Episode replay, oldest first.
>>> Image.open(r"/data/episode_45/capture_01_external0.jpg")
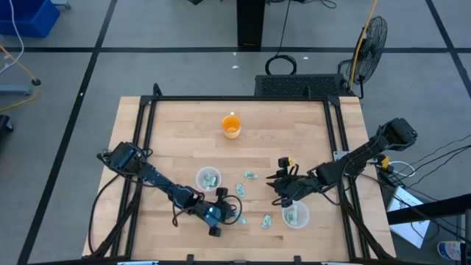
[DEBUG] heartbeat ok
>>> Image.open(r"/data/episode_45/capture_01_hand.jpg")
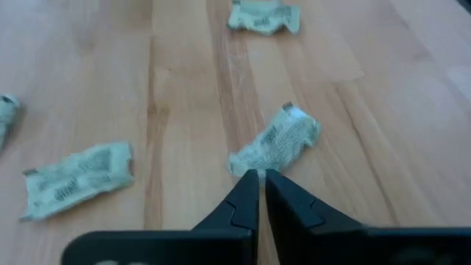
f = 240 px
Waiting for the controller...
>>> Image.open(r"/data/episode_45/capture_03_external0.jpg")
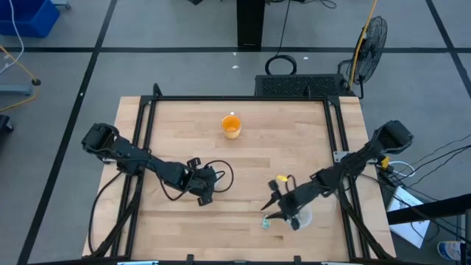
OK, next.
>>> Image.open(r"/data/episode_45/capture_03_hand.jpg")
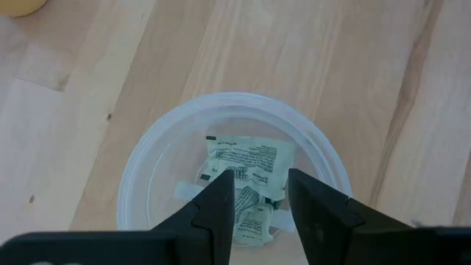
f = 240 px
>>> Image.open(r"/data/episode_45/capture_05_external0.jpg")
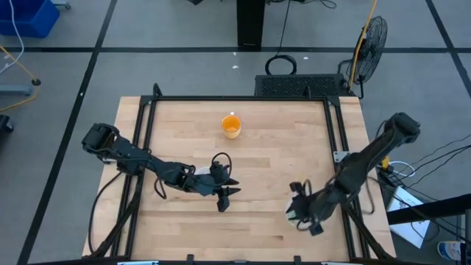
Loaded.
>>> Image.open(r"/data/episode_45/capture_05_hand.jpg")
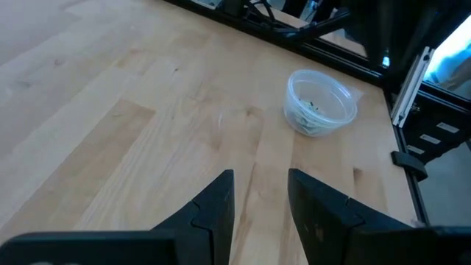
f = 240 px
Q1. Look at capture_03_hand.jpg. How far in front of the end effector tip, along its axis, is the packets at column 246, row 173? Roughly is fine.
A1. 0.02 meters

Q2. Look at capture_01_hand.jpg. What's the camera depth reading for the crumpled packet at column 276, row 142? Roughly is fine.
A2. 0.12 meters

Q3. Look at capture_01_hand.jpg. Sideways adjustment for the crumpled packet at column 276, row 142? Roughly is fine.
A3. 0.01 meters to the right

